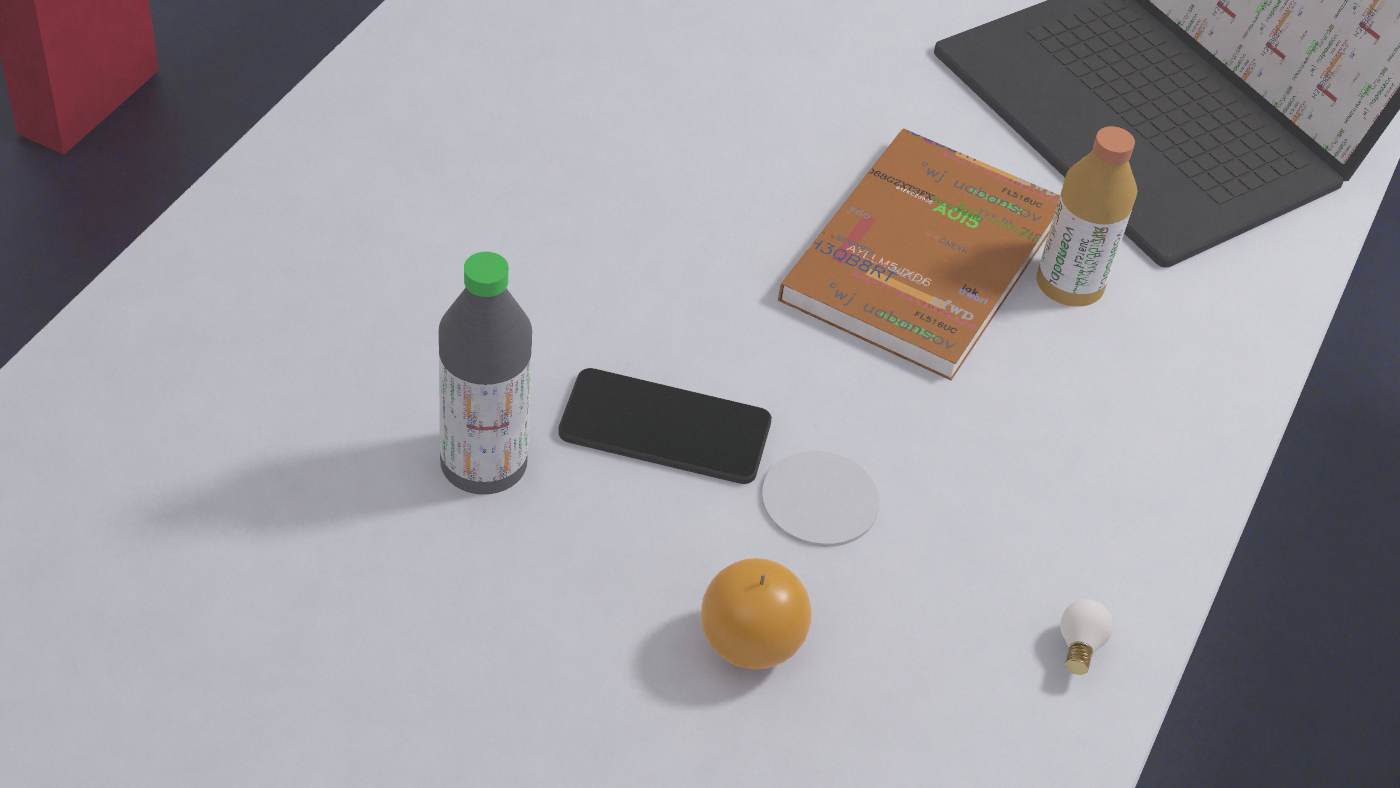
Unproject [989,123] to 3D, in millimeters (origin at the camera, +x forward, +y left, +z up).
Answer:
(1834, -259, 242)

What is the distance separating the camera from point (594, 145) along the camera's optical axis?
5.806 feet

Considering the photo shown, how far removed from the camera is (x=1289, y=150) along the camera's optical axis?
1826 millimetres

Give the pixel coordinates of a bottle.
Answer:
(1089, 222)

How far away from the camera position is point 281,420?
153.8 centimetres

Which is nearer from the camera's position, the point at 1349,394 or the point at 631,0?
the point at 631,0

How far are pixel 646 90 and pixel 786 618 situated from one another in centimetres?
61.8

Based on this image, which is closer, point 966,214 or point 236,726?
point 236,726

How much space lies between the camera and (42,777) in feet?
4.345

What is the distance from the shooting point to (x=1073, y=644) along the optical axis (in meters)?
1.437

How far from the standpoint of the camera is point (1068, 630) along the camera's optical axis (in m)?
1.443

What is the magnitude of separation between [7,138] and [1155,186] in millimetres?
1635

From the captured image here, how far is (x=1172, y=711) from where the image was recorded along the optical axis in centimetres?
229.1

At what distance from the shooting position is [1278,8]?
1.842m

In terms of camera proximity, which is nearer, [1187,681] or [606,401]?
[606,401]

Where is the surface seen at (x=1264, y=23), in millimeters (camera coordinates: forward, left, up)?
(1853, -510, 335)

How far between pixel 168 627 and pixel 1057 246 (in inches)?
29.66

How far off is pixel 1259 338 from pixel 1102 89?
0.304m
